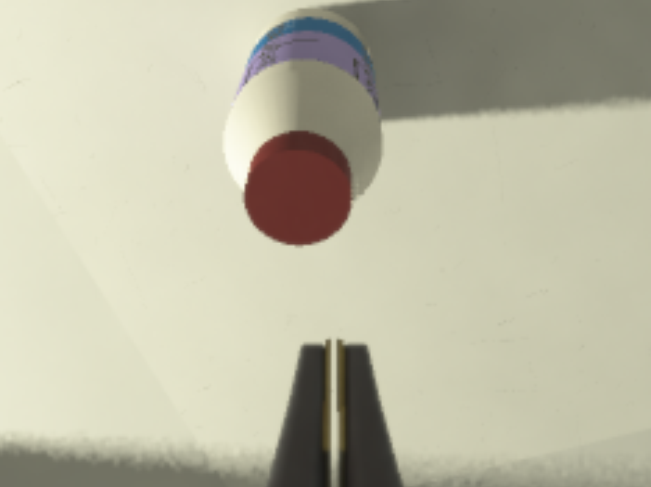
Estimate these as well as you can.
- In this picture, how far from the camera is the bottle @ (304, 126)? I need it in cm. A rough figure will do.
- Looks like 20 centimetres.
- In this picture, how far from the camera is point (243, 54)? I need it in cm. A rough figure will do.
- Looks like 29 centimetres.
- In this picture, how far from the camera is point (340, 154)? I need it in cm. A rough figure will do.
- Looks like 20 centimetres.
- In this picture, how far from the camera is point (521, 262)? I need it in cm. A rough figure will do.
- Looks like 34 centimetres.
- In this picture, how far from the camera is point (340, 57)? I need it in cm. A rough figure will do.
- Looks like 24 centimetres.
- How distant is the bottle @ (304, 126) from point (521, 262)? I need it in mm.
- Looks like 176 millimetres.
